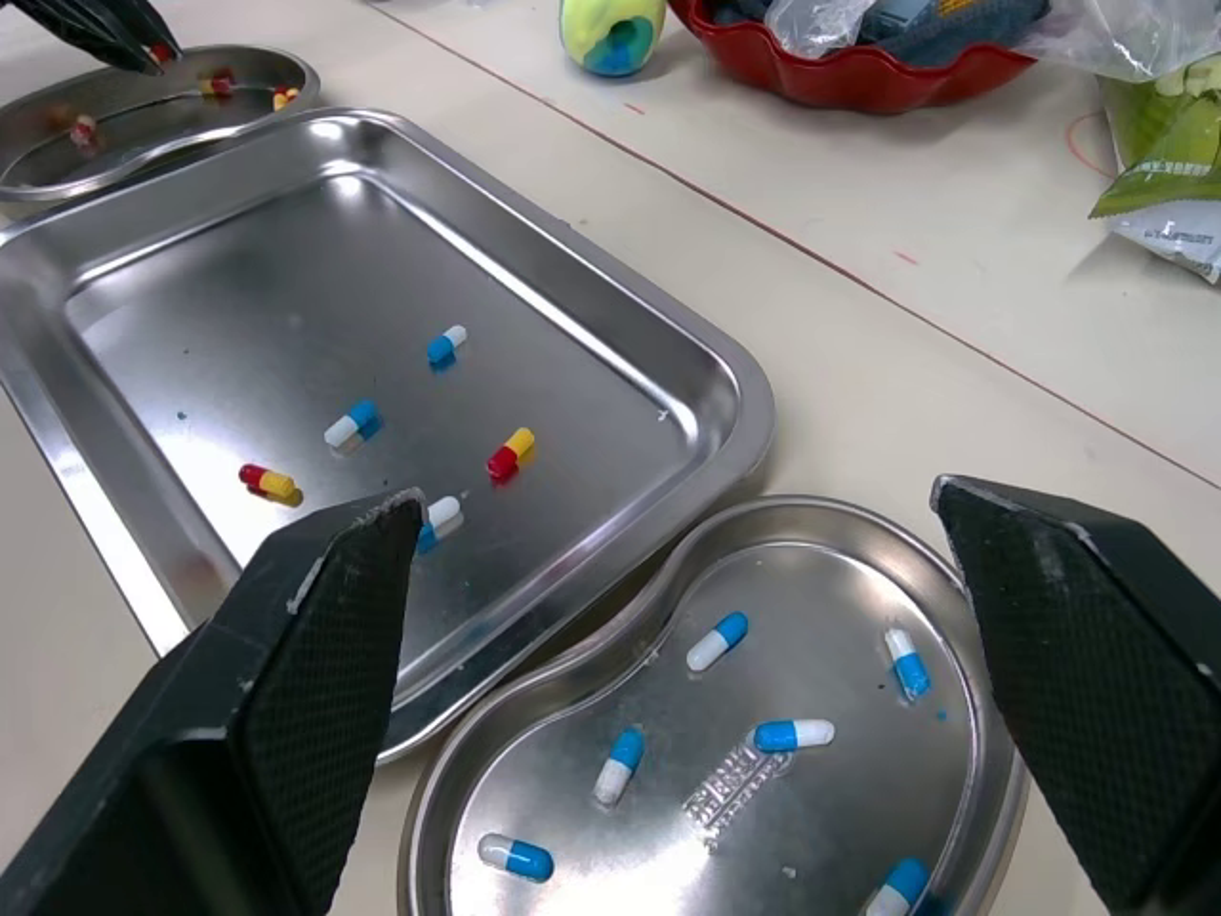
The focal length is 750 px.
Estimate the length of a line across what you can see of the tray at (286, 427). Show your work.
Real size ≈ 21.4 cm
Opposite edges: (111, 569), (547, 216)
Size in the image = sqrt((547 - 111)^2 + (569 - 216)^2) = 561 px
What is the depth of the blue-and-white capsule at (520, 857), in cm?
18.3
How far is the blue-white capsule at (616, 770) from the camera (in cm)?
19.7
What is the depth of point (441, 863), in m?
0.18
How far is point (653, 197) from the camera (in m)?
0.37
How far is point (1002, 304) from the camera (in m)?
0.32
